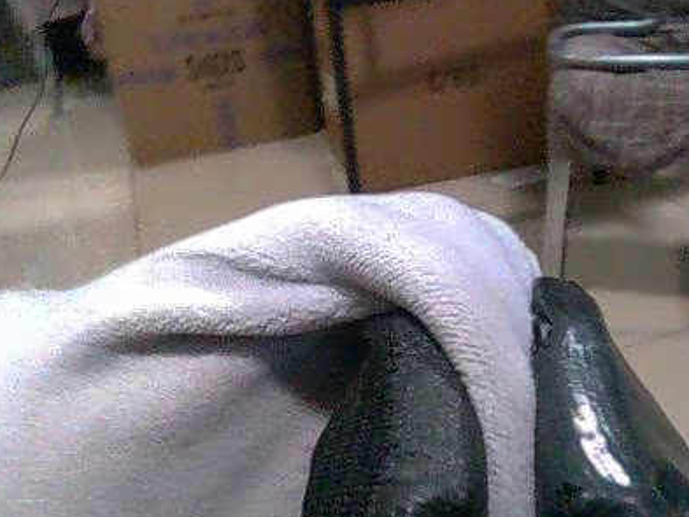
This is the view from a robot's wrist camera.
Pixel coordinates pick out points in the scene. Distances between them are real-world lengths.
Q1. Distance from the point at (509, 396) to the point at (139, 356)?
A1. 1.8 inches.

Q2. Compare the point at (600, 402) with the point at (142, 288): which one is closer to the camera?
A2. The point at (600, 402).

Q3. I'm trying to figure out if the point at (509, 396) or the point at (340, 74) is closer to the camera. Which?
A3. The point at (509, 396).

